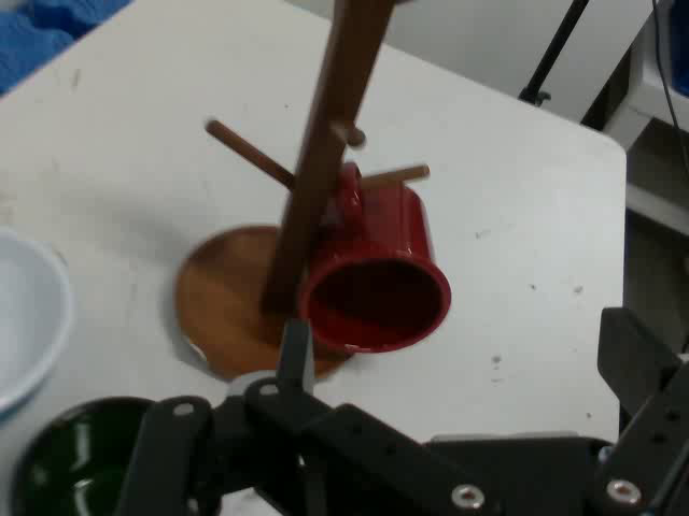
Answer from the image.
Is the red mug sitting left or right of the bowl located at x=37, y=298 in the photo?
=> Right
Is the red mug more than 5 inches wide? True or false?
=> False
